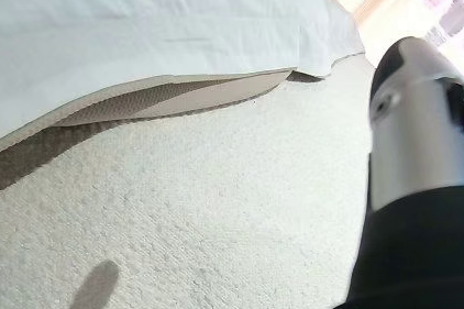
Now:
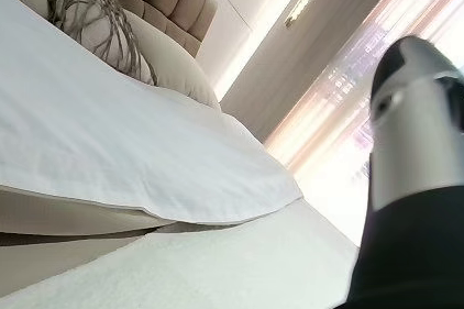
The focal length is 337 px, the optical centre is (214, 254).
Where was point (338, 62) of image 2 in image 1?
out of view
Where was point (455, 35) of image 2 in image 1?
out of view
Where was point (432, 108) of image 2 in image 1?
on the gripper
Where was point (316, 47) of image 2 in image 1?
out of view
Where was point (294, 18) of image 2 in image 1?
out of view
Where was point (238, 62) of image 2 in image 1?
out of view
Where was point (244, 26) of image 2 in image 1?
out of view
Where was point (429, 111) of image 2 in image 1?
on the gripper
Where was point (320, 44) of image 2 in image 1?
out of view
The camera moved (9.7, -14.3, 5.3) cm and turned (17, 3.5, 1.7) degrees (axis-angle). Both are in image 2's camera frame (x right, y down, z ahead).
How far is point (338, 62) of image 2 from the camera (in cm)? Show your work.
Match in image 1: out of view, so can't triangulate
Estimated depth ≈ 239.8 cm
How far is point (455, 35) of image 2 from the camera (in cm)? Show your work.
Match in image 1: out of view, so can't triangulate
Estimated depth ≈ 213.0 cm
